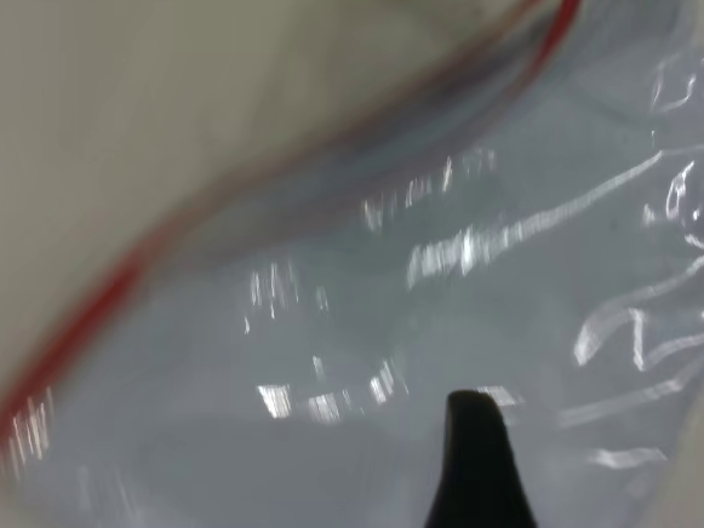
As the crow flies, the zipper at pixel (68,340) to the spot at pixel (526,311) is 19.0 centimeters.
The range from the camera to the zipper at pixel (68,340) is 29.9 centimeters.
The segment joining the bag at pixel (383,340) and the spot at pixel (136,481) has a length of 11.2 centimeters.
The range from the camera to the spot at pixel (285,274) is 31.6 centimeters.
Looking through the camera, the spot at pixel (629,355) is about 32.1 centimeters away.
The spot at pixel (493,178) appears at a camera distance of 33.2 centimeters.
